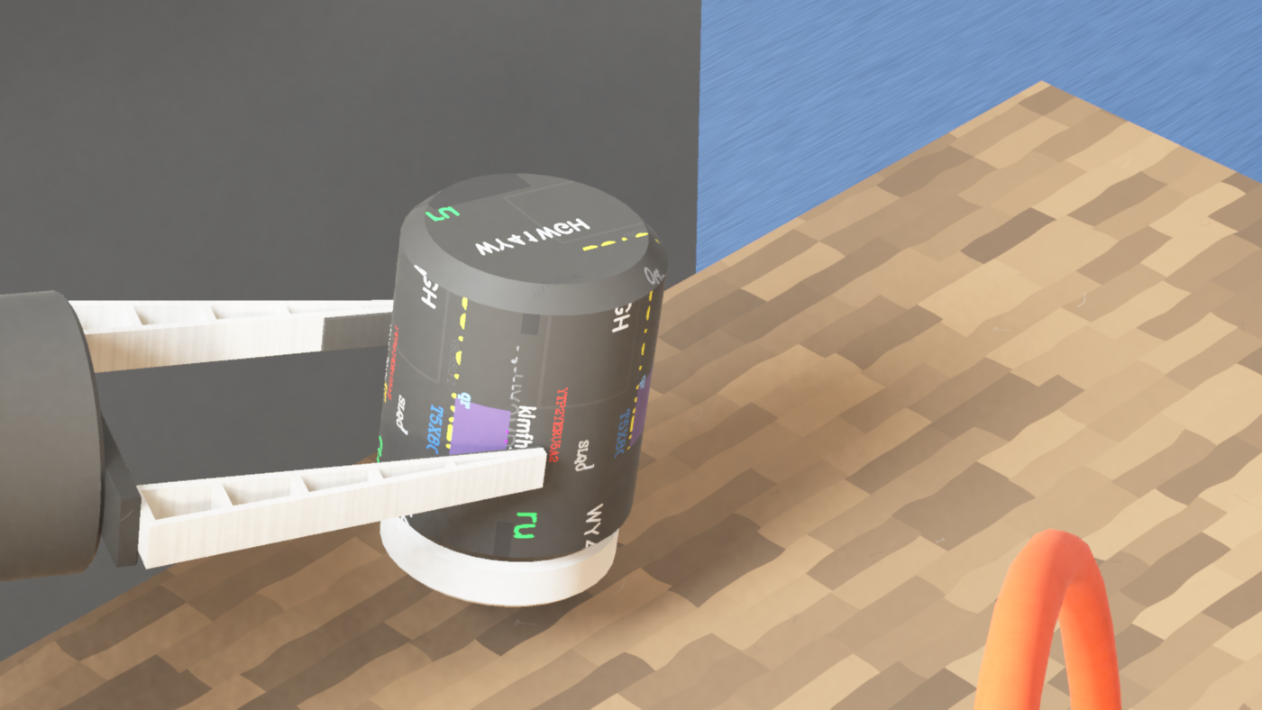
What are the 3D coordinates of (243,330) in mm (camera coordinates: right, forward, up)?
(-108, 1040, 7)

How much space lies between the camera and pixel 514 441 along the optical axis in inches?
39.48

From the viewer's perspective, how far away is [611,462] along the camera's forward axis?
102.1 cm

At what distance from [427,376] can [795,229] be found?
0.916 feet

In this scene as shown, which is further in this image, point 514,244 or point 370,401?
point 370,401

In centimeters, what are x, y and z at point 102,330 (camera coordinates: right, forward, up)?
(-14.6, 102.5, 0.7)

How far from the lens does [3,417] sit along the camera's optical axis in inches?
37.26

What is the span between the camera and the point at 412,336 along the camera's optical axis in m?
1.00

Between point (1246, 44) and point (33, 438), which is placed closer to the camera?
point (33, 438)

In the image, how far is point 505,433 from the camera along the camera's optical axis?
100.2 centimetres

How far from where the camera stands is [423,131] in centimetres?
138.4

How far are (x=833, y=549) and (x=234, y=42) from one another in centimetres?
31.6

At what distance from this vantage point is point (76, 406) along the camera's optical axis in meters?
0.95

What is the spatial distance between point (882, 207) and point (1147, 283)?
3.82 inches

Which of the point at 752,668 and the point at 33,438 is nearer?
the point at 33,438

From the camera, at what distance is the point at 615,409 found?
1011 mm

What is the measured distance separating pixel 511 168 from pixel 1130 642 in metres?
0.43

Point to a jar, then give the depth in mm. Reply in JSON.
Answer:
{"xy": [522, 367], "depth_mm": 991}
